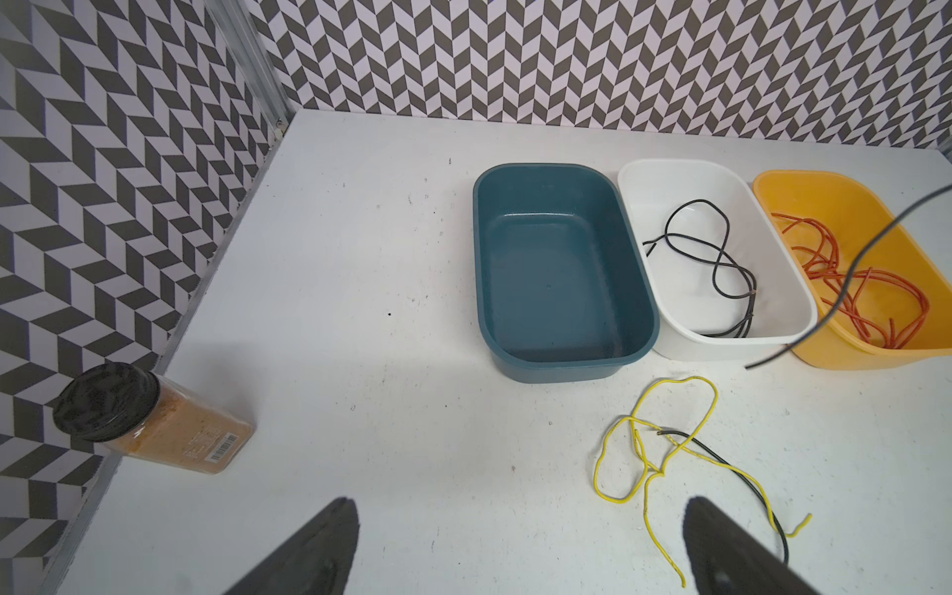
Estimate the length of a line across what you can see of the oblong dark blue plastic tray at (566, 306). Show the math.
Actual size ≈ 18.1 cm
Edge pixels: (476, 276), (642, 265)
Size in the image = √((642 − 476)² + (276 − 265)²) = 166 px
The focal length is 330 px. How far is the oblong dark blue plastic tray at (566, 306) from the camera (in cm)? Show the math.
Distance = focal length × actual size ÷ size in the image = 330 × 18.1 ÷ 166 = 36.0 cm
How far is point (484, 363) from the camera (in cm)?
34.1
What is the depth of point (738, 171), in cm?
55.3
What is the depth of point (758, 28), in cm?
47.7
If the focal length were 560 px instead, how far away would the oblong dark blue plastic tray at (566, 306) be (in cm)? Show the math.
Distance = focal length × actual size ÷ size in the image = 560 × 18.1 ÷ 166 = 61.1 cm
